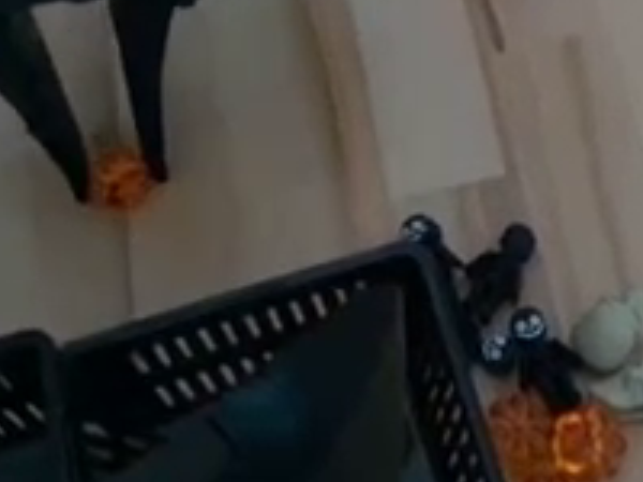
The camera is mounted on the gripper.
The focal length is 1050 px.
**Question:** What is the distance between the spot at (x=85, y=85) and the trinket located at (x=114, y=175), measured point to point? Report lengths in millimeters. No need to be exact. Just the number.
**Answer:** 46

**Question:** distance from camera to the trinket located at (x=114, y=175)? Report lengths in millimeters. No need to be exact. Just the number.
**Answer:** 385

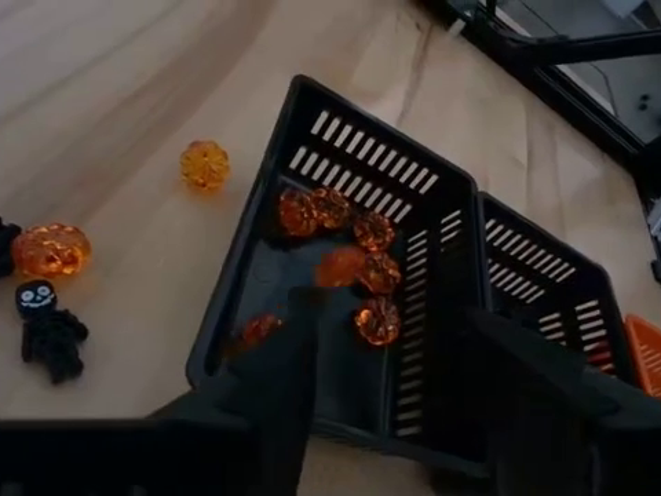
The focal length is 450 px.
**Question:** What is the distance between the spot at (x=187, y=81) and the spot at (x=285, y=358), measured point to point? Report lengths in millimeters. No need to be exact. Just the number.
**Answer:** 222

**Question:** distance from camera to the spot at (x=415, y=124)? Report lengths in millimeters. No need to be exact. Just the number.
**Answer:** 352

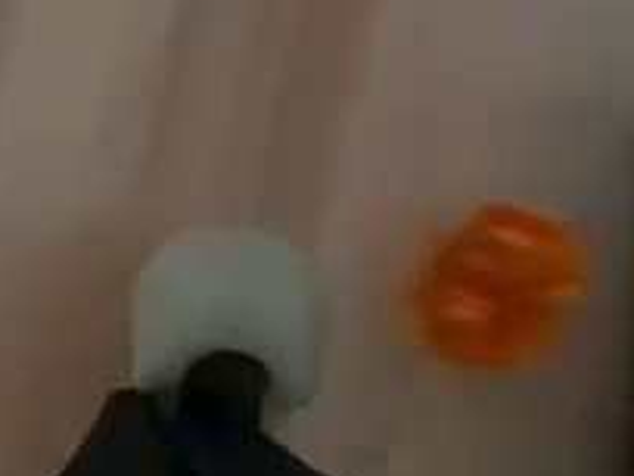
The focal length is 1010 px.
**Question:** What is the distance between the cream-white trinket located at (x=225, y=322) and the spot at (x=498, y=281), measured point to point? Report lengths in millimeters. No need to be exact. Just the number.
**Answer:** 49

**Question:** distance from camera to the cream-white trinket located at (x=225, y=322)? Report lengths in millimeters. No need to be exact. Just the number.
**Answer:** 108

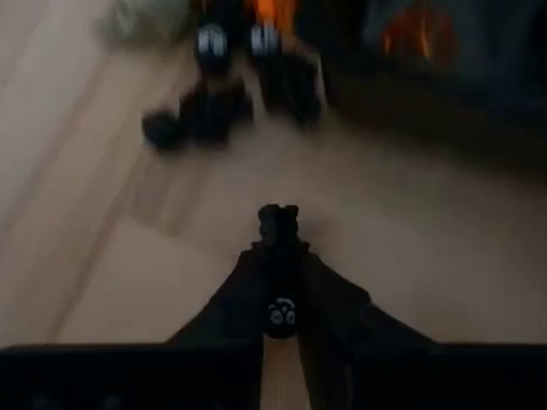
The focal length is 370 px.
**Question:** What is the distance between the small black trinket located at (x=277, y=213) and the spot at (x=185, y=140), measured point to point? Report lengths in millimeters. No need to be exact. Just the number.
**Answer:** 40

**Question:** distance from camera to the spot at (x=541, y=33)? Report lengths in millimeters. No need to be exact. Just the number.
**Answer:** 129

